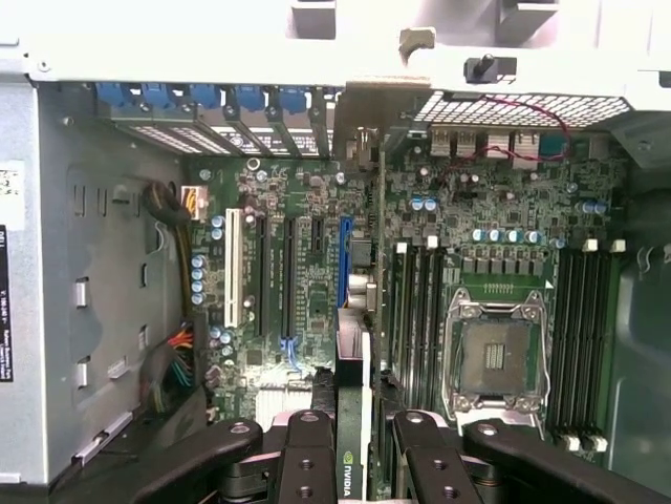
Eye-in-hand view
* **farther item, the point at (x=133, y=337) vs the point at (x=26, y=221):** the point at (x=133, y=337)
* **camera-nearest of the point at (x=161, y=147) and the point at (x=324, y=361):** the point at (x=161, y=147)
* **lens-to-point at (x=429, y=217) distance:** 30.3 centimeters
* **the point at (x=377, y=22) distance from lens:** 30.7 centimeters
* **depth of the point at (x=346, y=15):** 30.7 centimeters
* **straight-line distance the point at (x=26, y=221) to the point at (x=429, y=217):** 23.9 centimeters
